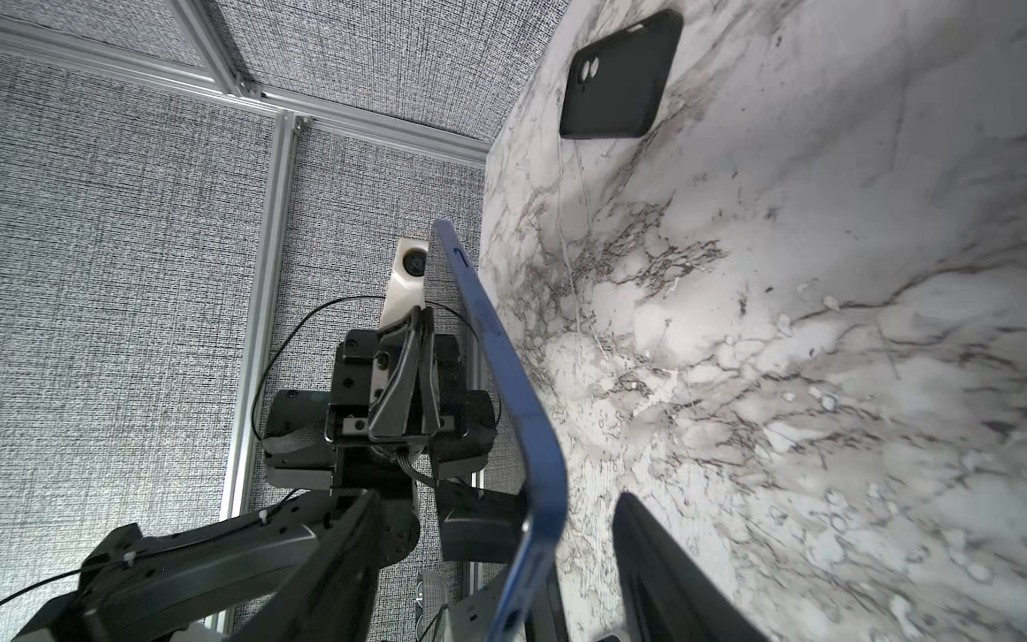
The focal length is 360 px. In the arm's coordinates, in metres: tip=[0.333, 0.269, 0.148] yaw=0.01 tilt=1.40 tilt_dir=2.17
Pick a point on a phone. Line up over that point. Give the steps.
Phone: at (500, 377)
Spot straight below the gripper: (845, 510)
Offset right in the image ≈ 0.031 m, after correcting for the viewing angle (in raw pixels, the point is left of the landing spot)
Offset up in the image ≈ 0.025 m
Image right, in the arm's axes = (cos(yaw), sin(yaw)) = (cos(0.01), sin(0.01)) = (1.000, 0.010)
Image up, in the arm's axes = (-sin(yaw), cos(yaw)) = (-0.010, 1.000)
Move = offset right × image right + offset up × image up = 0.031 × (1.000, 0.010) + 0.025 × (-0.010, 1.000) = (0.031, 0.025) m
Target = tip + move = (0.333, 0.269) + (0.031, 0.025) = (0.364, 0.294) m
Distance to move = √(0.031² + 0.025²) = 0.040 m
Already lined up (within 0.02 m)? 0.040 ≥ 0.02, so no
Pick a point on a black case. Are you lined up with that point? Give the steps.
Black case: at (619, 78)
Spot straight below the gripper: (845, 510)
Offset right in the image ≈ -0.030 m
Offset up in the image ≈ 0.287 m
Image right, in the arm's axes = (cos(yaw), sin(yaw)) = (cos(0.01), sin(0.01)) = (1.000, 0.010)
Image up, in the arm's axes = (-sin(yaw), cos(yaw)) = (-0.010, 1.000)
Move = offset right × image right + offset up × image up = -0.030 × (1.000, 0.010) + 0.287 × (-0.010, 1.000) = (-0.033, 0.287) m
Target = tip + move = (0.333, 0.269) + (-0.033, 0.287) = (0.300, 0.556) m
Distance to move = √((-0.033)² + 0.287²) = 0.289 m
Lined up (within 0.02 m)? 0.289 ≥ 0.02, so no
